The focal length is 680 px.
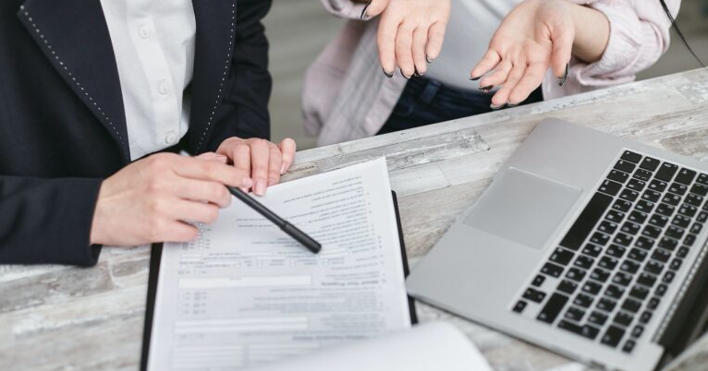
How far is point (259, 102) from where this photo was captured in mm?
1259

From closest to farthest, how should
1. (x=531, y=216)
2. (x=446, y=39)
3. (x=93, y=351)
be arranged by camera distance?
(x=93, y=351), (x=531, y=216), (x=446, y=39)

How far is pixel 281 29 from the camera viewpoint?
2.65 metres

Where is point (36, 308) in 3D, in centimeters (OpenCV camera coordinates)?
(-33, 13, 69)

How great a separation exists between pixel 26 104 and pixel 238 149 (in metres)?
0.31

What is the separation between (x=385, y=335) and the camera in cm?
59

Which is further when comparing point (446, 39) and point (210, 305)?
point (446, 39)

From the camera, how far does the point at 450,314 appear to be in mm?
676

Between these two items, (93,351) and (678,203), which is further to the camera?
(678,203)

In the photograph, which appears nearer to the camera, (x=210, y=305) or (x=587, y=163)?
(x=210, y=305)

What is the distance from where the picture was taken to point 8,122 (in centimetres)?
93

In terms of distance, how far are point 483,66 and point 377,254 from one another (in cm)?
34

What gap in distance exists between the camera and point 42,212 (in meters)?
0.75

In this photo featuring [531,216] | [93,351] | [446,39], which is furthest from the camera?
[446,39]

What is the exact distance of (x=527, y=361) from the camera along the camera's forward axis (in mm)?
628

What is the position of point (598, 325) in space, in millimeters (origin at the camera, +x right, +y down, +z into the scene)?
(229, 131, 631)

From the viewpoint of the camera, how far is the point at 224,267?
72 cm

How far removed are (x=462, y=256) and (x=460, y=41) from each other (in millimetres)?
620

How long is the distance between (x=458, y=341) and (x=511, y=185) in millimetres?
302

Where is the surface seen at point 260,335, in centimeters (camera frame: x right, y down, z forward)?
(-9, 14, 65)

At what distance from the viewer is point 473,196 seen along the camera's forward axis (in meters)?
0.82

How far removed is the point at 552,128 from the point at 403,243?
0.97ft

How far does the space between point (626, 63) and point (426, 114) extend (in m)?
0.37
